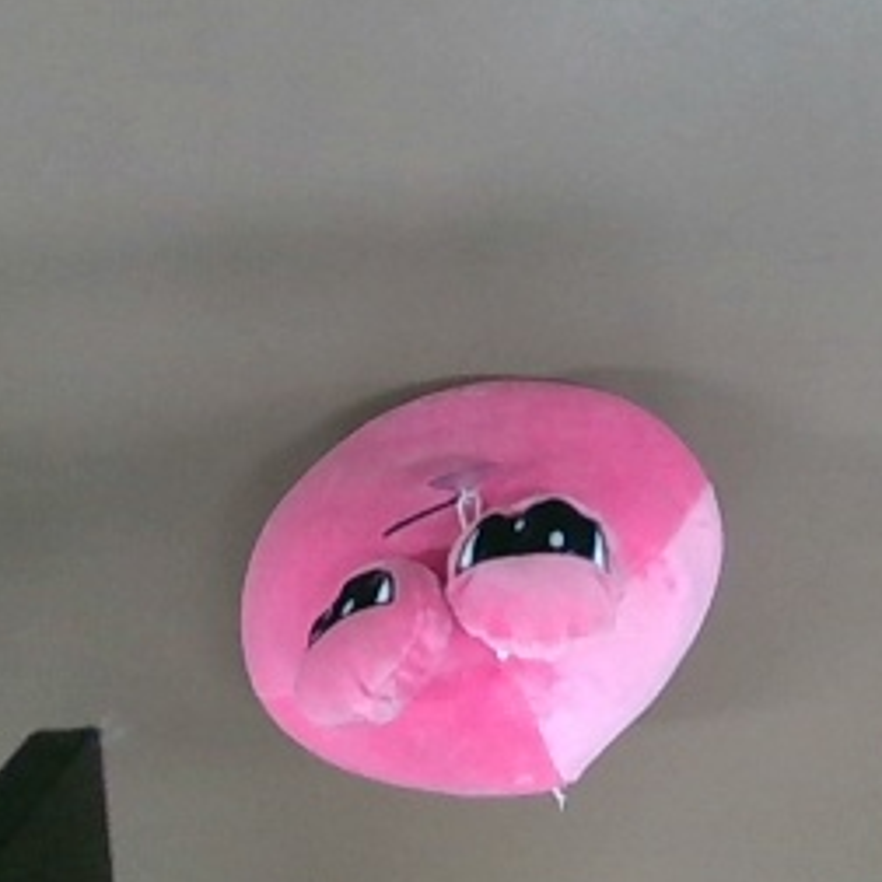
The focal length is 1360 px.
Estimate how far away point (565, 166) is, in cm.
58.1
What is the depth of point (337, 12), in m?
0.571
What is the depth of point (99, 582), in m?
0.608
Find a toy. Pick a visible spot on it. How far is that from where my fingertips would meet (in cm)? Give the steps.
Where the fingertips would meet: pixel (507, 750), depth ~ 16.4 cm
Toy: pixel (484, 582), depth ~ 42.7 cm
Forward = object depth - fingertip depth = 42.7 - 16.4 = 26.3 cm
Right of the fingertips ~ -2.4 cm
Down from the fingertips ~ 4.3 cm
Straight-line distance = sqrt(forward**2 + right**2 + down**2) = sqrt(26.3**2 + (-2.4)**2 + 4.3**2) = 26.8 cm
